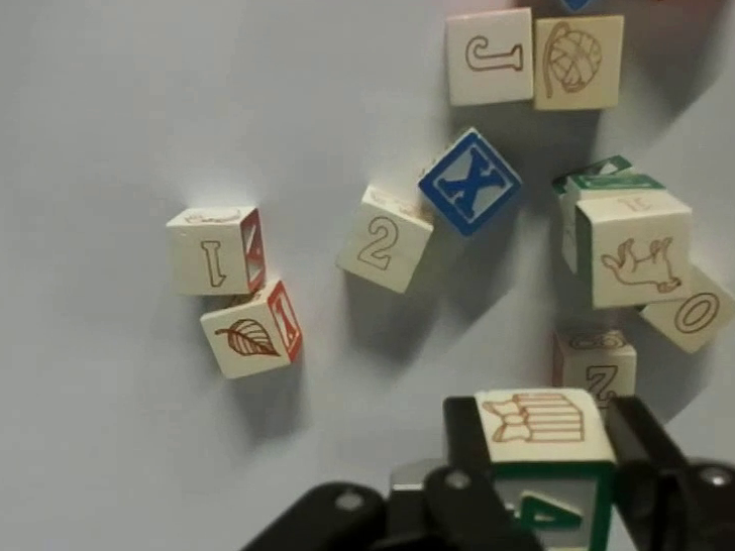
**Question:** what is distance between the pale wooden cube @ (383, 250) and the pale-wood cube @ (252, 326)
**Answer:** Roughly 2.5 inches

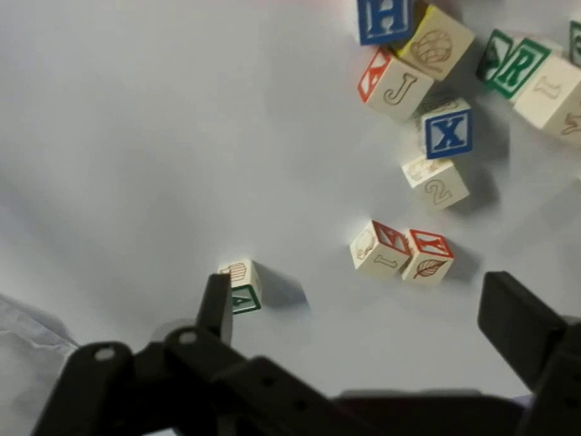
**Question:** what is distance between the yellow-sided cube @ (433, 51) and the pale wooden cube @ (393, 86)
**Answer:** Roughly 1.1 inches

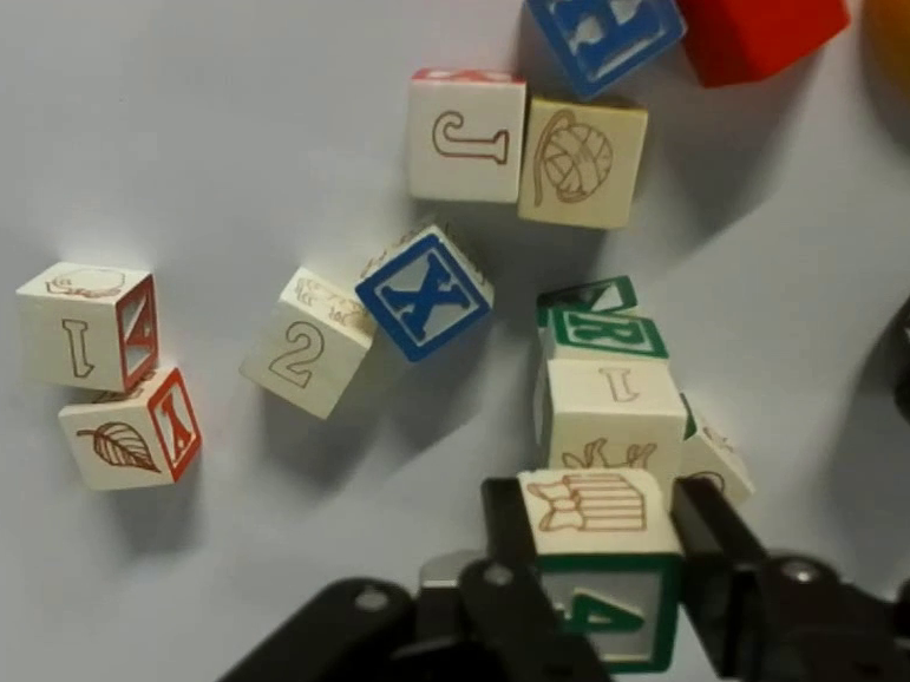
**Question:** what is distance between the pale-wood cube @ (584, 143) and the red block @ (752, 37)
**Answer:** Roughly 1.8 inches

